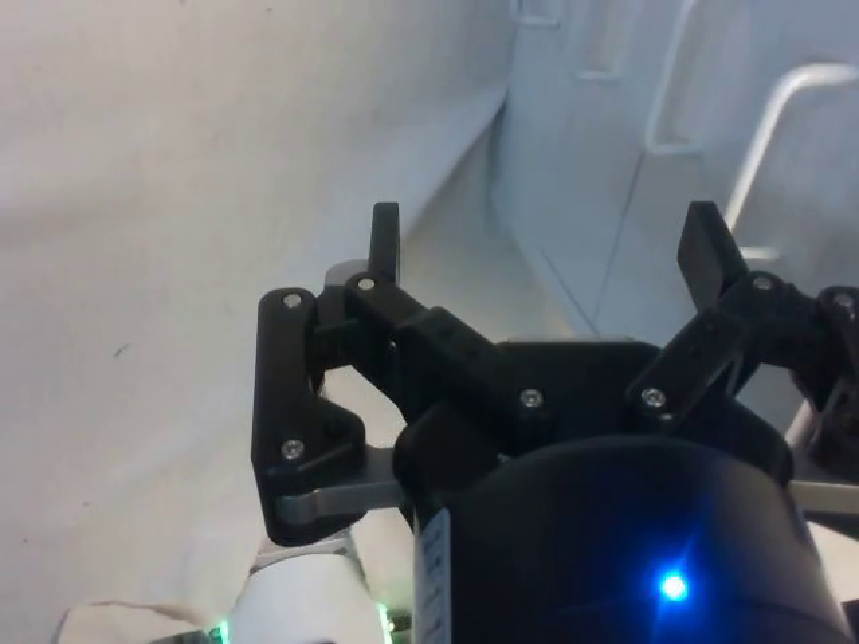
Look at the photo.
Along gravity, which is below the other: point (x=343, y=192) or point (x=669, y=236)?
point (x=343, y=192)
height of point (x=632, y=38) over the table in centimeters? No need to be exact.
~14 cm
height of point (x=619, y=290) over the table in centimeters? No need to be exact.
~18 cm
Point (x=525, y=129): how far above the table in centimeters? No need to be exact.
~4 cm
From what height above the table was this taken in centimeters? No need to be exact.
~48 cm
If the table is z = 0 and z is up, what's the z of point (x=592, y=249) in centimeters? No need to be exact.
~15 cm
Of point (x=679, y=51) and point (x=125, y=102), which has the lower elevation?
point (x=125, y=102)
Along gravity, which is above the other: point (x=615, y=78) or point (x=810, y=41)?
point (x=810, y=41)
